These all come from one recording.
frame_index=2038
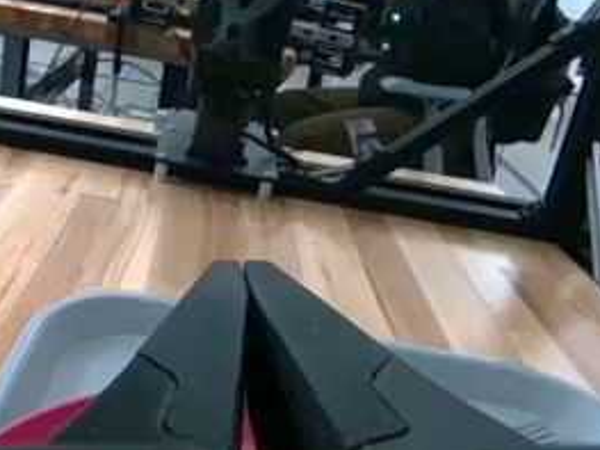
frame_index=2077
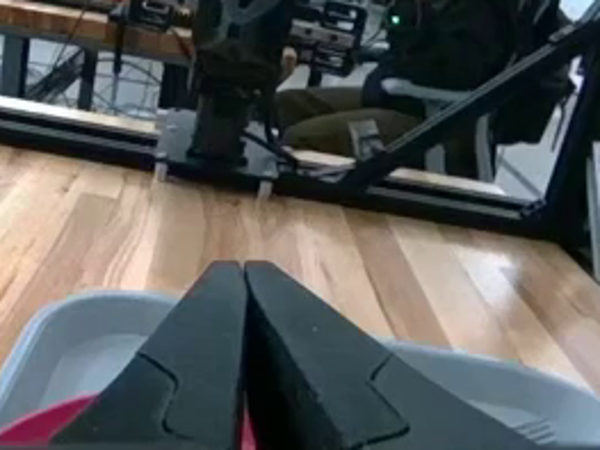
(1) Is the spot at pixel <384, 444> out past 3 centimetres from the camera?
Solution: Yes
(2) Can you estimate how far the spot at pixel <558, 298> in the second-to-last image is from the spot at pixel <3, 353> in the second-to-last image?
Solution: About 47.0 centimetres
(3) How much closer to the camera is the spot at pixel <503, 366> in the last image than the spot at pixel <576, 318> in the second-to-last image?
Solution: 16.4 centimetres
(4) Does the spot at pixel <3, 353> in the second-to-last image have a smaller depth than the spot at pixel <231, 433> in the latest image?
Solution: No
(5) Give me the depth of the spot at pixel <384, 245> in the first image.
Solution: About 70.5 centimetres
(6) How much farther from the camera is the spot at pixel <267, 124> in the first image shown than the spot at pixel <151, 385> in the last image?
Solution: 69.6 centimetres
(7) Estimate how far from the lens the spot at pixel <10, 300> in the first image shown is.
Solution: About 45.8 centimetres
